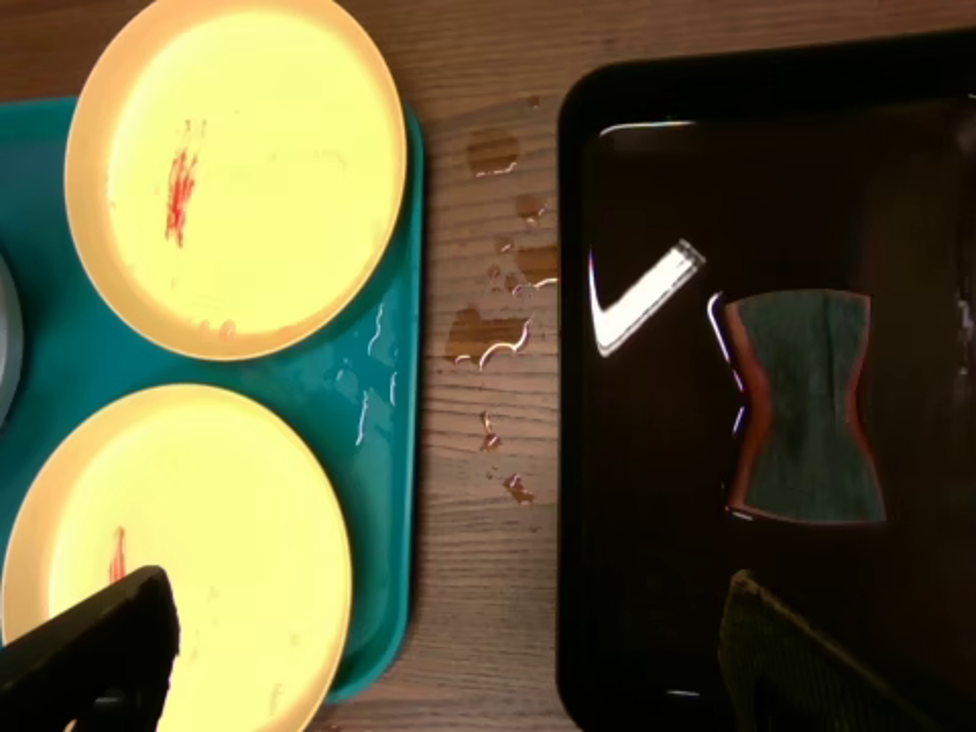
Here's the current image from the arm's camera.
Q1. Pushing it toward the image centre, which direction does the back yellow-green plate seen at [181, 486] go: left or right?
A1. Right.

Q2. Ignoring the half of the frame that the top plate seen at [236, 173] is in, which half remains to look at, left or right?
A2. Right.

